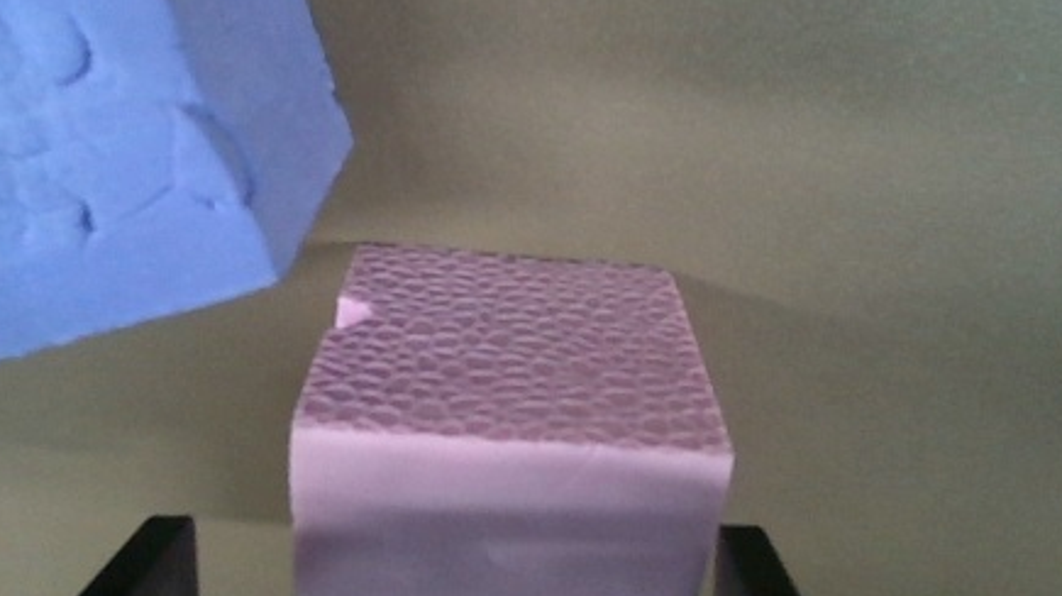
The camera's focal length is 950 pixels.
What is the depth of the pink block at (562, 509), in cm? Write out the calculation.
Physical span ≈ 5.8 cm
Edges: (290, 492), (717, 520)
Apparent span = √((717 - 290)² + (520 - 492)²) = 428 px
Distance = focal length × physical span / apparent span = 950 × 5.8 / 428 = 12.9 cm
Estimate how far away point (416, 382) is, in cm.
13.8
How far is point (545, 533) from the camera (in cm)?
13.1
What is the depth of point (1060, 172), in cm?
17.4
